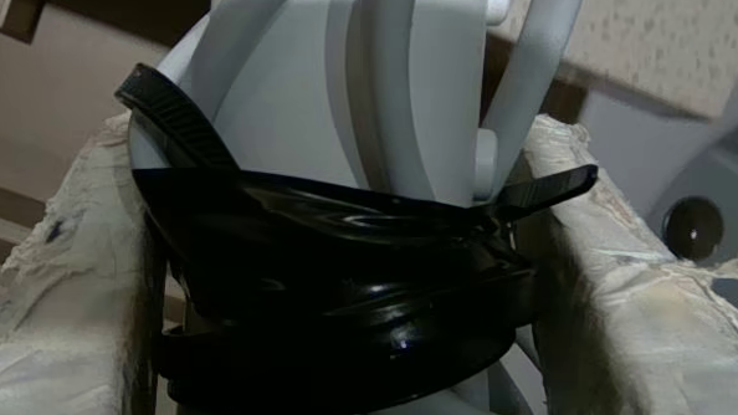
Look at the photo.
<question>How far does point [9, 82] sit from point [649, 36]? Answer in cm. Answer in a sentence.</question>
<answer>The estimated distance from point [9, 82] to point [649, 36] is 68 cm.</answer>
<question>What's the distance from my viewpoint to point [10, 67]? Answer in cm. Answer in a sentence.</question>
<answer>Point [10, 67] has a depth from the camera of 78 cm.</answer>
<question>Along the viewing direction, how far away is point [85, 25]? Answer in cm. Answer in a sentence.</question>
<answer>Along the camera's viewing axis, point [85, 25] is 79 cm out.</answer>
<question>Need depth of point [649, 36] from the camera. Answer in cm. Answer in a sentence.</question>
<answer>In this image, the depth of point [649, 36] is roughly 30 cm.</answer>
